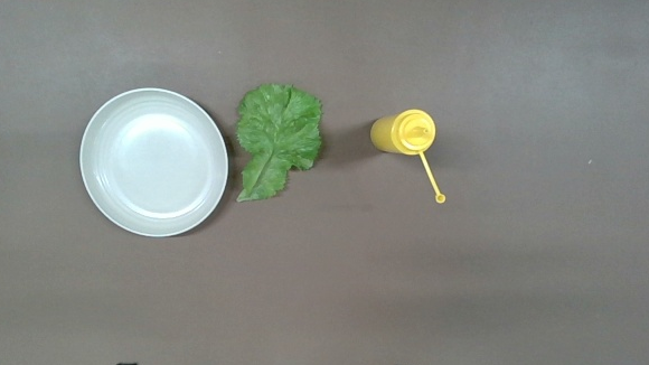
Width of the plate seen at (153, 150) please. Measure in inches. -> ~8.0 in
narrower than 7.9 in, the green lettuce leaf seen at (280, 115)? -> yes
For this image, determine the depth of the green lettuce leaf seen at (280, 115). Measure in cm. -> ~57.4 cm
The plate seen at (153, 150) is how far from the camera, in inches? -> ~23.5 in
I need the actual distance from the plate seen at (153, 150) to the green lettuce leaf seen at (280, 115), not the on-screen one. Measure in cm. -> ~18.2 cm
